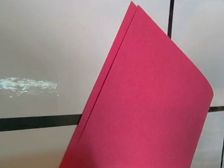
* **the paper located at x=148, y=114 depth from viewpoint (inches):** 5.0
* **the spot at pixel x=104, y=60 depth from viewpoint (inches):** 4.0
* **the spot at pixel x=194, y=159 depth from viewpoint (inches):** 6.7
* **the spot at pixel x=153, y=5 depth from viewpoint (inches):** 4.8
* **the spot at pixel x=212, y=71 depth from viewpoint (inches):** 7.1
